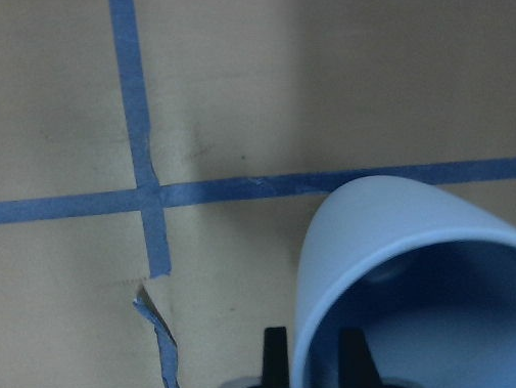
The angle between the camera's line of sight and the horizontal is 76 degrees.
